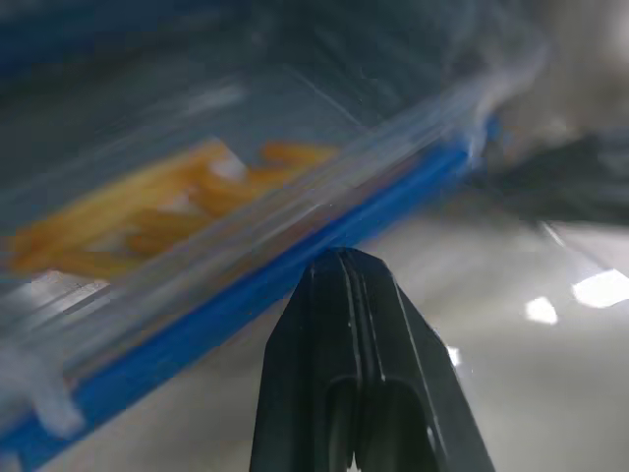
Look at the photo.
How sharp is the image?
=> Blurry, with the gripper clearer than the rest
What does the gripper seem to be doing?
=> Possibly handling a clear container
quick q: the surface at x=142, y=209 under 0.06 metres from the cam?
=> No.
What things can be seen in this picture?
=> A clear container with a blue edge, some yellow-orange strips inside it, a black gripper, and a pale shiny surface.
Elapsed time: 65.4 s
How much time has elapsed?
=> The elapsed time is 65.4 seconds.
